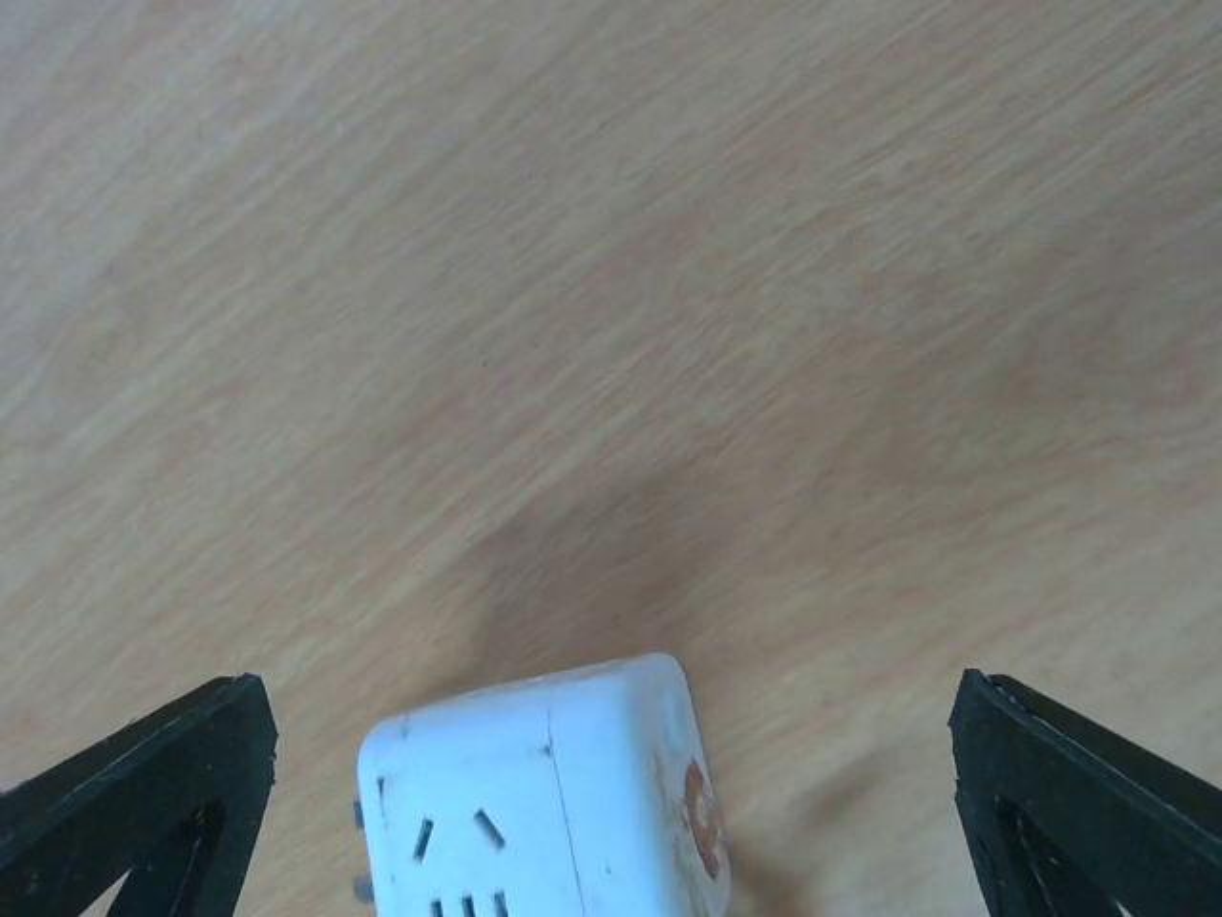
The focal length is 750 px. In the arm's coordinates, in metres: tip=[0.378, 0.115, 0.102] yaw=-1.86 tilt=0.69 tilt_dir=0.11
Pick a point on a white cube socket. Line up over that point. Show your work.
White cube socket: at (545, 793)
Going straight down, the gripper lands at: (728, 657)
Offset right in the picture ≈ -0.022 m
Offset up in the picture ≈ -0.019 m
Picture right, in the arm's axes = (cos(yaw), sin(yaw)) = (cos(-1.86), sin(-1.86)) = (-0.285, -0.958)
Picture up, in the arm's axes = (-sin(yaw), cos(yaw)) = (0.958, -0.285)
Move = offset right × picture right + offset up × picture up = -0.022 × (-0.285, -0.958) + (-0.019) × (0.958, -0.285) = (-0.012, 0.026) m
New position = tip + move = (0.378, 0.115) + (-0.012, 0.026) = (0.366, 0.141) m
Length of the move = √((-0.012)² + 0.026²) = 0.029 m
Lined up to begin with (within 0.02 m)? 0.029 ≥ 0.02, so no
